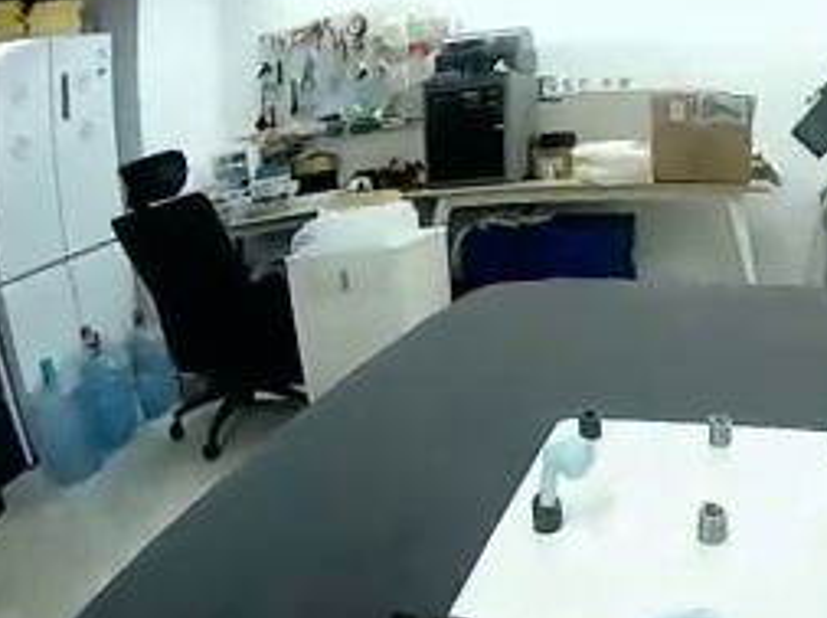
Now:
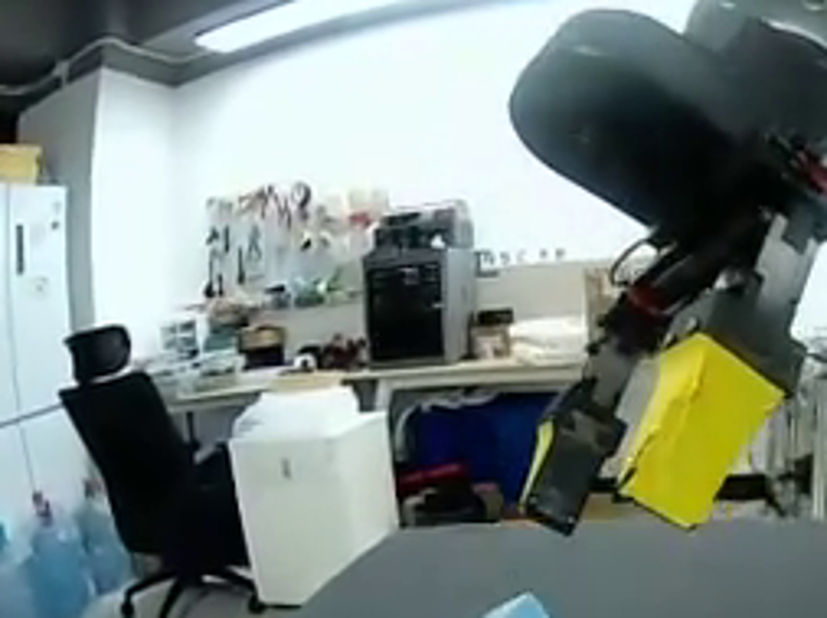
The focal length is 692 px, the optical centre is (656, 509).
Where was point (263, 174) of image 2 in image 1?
[316, 10]
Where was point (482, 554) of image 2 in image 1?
[578, 297]
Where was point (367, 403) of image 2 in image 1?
[426, 220]
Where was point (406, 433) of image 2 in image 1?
[463, 251]
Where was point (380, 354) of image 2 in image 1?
[438, 176]
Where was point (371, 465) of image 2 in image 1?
[429, 278]
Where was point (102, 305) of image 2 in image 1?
[151, 143]
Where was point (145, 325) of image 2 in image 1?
[198, 154]
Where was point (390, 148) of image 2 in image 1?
out of view
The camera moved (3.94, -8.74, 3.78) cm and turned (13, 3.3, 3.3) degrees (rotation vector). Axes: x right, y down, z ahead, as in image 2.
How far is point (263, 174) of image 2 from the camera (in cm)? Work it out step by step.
In image 1: (316, 10)
Lens distortion: too large to triangulate
Estimated depth: about 279.2 cm
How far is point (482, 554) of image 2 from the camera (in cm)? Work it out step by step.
In image 1: (578, 297)
Lens distortion: too large to triangulate
Estimated depth: about 59.7 cm
